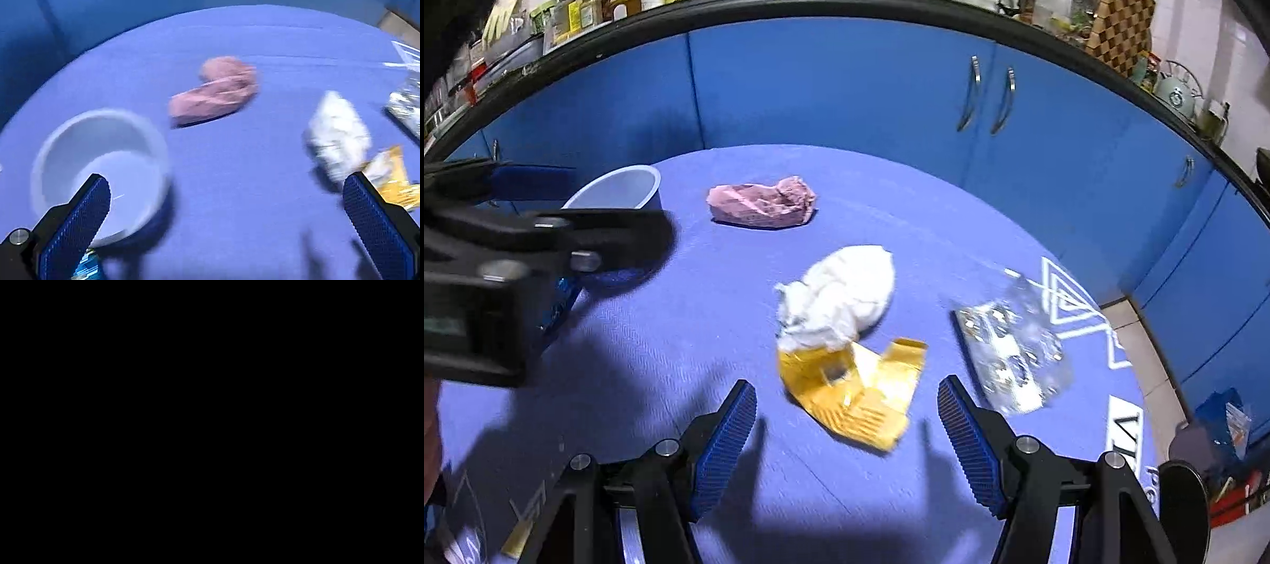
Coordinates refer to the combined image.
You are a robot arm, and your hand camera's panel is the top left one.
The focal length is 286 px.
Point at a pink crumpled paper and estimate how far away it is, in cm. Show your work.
Position in the image: (213, 91)
Edge pixels: (168, 103), (256, 75)
Span in the image = √((256 − 168)² + (103 − 75)²) = 92 px
Physical span ≈ 7.5 cm
Depth = focal length × physical span ÷ span in the image = 286 × 7.5 ÷ 92 = 23.3 cm
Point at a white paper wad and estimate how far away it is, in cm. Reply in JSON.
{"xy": [338, 134], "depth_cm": 19.2}
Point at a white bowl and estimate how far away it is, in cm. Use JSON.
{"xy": [41, 167], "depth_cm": 14.5}
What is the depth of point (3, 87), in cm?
24.8
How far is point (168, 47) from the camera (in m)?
0.280
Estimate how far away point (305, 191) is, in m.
0.192
